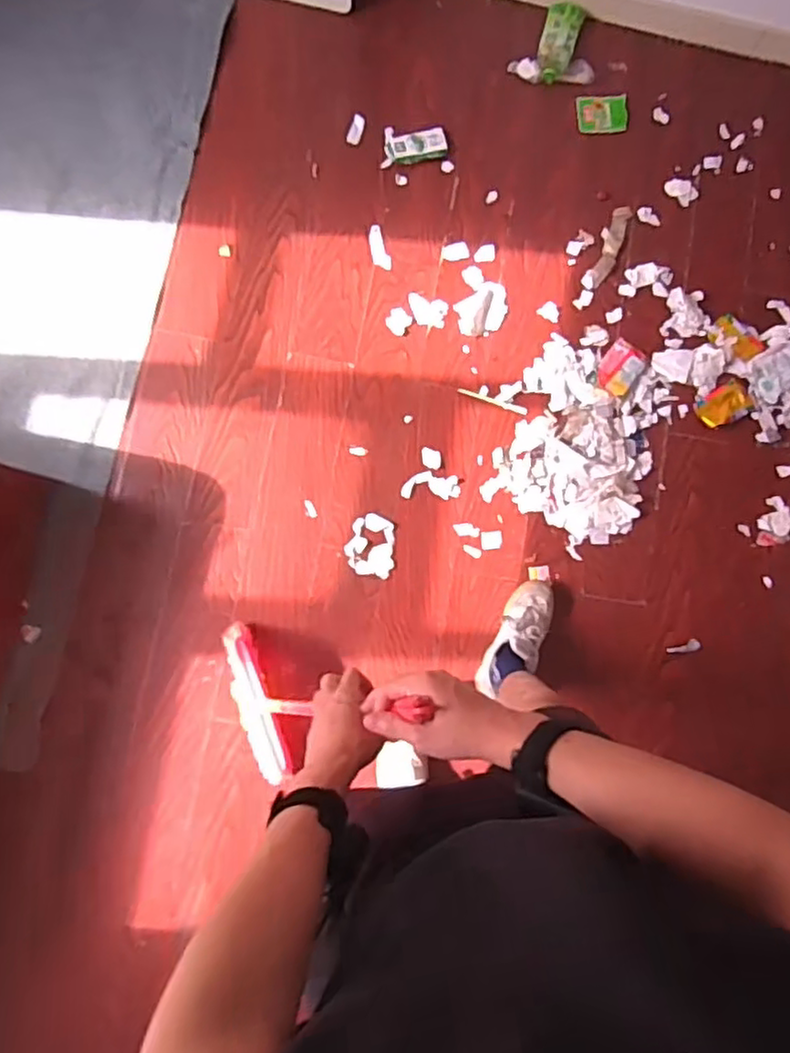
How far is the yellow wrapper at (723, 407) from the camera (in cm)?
156.3
